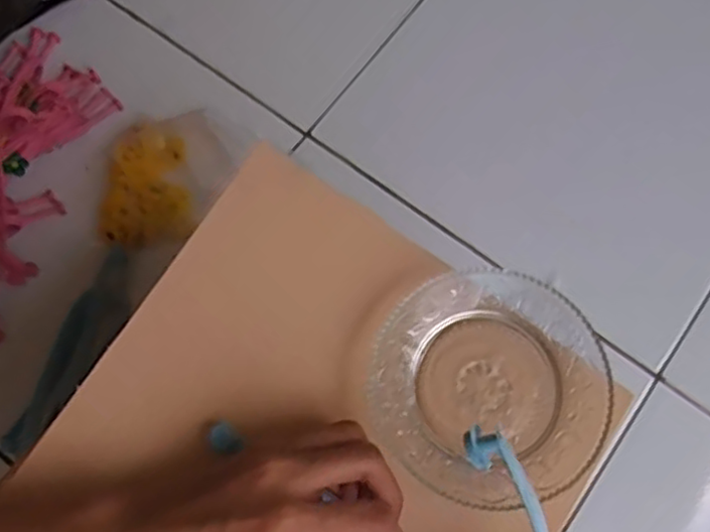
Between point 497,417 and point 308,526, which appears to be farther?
point 497,417

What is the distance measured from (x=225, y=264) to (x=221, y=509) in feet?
0.429

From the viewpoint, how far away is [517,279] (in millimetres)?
343

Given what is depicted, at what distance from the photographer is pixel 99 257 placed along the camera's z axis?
2.010ft

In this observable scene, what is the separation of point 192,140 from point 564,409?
318mm

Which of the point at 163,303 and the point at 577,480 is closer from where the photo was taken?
the point at 577,480

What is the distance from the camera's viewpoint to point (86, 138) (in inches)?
24.99

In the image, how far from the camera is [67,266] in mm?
614

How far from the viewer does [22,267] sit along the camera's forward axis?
601mm

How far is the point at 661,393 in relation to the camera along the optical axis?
0.582m

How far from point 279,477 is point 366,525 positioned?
42 mm

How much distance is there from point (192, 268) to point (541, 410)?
0.196m

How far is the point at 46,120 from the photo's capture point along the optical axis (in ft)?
1.998

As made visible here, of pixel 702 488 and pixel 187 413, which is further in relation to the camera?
pixel 702 488

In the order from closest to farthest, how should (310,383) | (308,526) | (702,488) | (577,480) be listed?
(308,526) → (577,480) → (310,383) → (702,488)

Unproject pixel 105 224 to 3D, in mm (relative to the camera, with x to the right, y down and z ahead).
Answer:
(-230, -39, 607)

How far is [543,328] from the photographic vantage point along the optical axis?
341mm

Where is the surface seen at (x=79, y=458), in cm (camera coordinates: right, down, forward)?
(-13.6, 9.5, 32.3)

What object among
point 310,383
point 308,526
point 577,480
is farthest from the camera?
point 310,383

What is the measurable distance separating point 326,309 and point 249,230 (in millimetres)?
61

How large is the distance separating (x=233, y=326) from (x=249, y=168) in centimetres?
8.8

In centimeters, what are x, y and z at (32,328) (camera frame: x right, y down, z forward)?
(-29.5, 5.8, 60.1)

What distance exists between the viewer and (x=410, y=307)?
336mm
